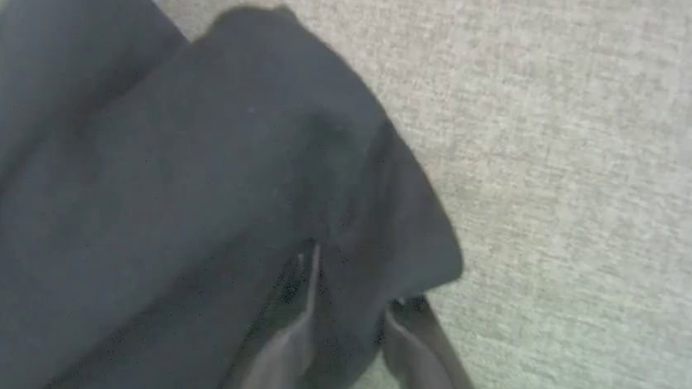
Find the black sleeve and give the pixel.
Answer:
(132, 210)

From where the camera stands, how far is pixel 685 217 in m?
0.094

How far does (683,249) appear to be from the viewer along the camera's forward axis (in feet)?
0.303

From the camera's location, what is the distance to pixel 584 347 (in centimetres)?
9.0

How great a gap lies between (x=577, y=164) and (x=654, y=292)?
33 mm

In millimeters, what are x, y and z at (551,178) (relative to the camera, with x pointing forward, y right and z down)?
(97, 48, -4)

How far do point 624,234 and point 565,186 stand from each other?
0.017 m

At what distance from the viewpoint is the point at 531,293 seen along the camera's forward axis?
0.303ft

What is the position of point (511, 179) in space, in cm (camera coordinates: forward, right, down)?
(9.8, 3.9, -0.3)

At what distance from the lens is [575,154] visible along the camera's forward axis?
0.098 meters

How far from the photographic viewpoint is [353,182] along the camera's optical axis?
0.308ft

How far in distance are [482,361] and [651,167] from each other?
0.059 meters

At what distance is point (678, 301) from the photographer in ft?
0.296

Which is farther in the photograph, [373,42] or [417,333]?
[373,42]

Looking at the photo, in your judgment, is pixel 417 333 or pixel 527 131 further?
pixel 527 131

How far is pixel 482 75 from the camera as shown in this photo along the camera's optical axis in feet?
0.338

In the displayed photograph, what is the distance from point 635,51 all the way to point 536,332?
7.2 cm
